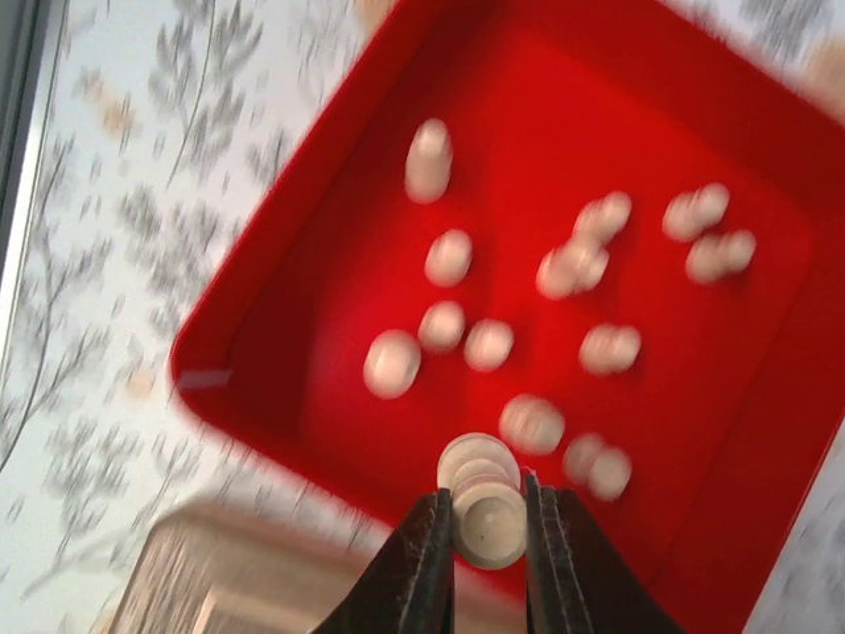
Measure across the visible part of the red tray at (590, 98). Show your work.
True size ≈ 18.5 cm
Edge pixels: (296, 154), (842, 413)
Apparent size = √((842 - 296)² + (413 - 154)²) = 604 px
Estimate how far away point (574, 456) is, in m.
0.211
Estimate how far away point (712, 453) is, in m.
0.226
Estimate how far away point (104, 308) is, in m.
0.201
